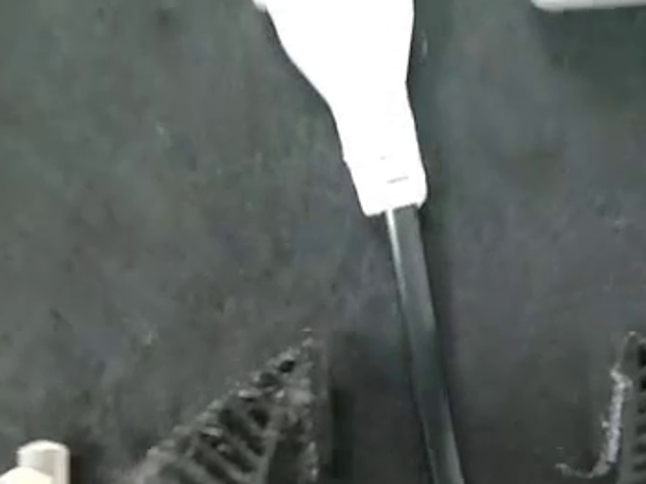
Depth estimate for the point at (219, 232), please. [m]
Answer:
0.128 meters
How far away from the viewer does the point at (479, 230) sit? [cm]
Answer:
12.5 centimeters
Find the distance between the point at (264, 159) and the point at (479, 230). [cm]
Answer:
3.4 centimeters
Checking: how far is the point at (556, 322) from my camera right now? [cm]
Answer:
12.4 centimeters
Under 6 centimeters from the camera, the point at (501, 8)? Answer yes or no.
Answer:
no
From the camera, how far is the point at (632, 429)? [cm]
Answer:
10.0 centimeters
